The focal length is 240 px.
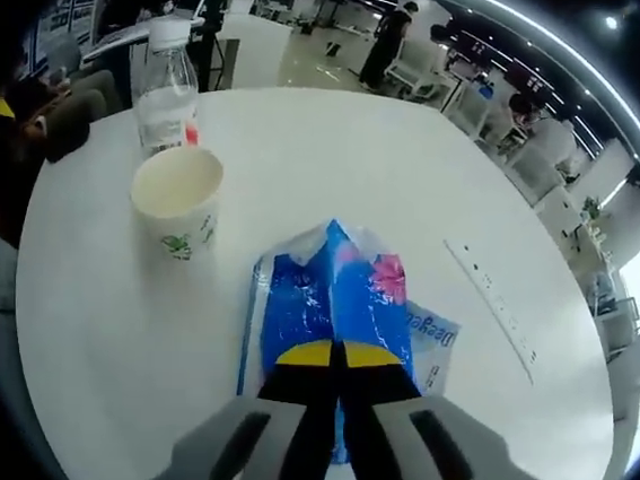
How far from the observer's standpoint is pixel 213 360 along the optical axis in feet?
0.51

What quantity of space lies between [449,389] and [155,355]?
0.902ft

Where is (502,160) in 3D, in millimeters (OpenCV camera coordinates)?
(1494, -659, 1465)

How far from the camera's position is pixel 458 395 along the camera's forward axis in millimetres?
182

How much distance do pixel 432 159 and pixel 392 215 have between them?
0.822 ft

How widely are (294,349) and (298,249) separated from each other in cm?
8.2

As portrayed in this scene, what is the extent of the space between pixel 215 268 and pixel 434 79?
3.18m

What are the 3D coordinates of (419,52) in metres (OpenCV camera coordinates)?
(1.034, -2.055, 1.836)

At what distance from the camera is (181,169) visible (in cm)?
15.3

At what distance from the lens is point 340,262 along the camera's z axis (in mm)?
140

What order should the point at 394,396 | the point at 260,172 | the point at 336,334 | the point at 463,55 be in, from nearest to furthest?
the point at 394,396, the point at 336,334, the point at 260,172, the point at 463,55

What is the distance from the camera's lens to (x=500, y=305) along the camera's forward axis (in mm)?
272

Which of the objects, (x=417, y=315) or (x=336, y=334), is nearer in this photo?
(x=336, y=334)

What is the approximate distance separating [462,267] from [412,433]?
0.30 metres

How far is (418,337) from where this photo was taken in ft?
0.64

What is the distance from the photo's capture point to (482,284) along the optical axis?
0.28 meters

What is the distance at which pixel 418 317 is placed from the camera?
0.658 feet

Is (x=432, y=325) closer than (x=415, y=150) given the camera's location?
Yes

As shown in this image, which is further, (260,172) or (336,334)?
(260,172)

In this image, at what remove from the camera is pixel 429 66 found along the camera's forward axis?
195.5cm

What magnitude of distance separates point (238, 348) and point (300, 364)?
10.6 centimetres

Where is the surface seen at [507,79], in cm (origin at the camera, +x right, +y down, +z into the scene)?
(216.6, -192.0, 166.4)

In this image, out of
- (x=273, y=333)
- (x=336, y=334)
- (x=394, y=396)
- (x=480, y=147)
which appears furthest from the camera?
(x=480, y=147)
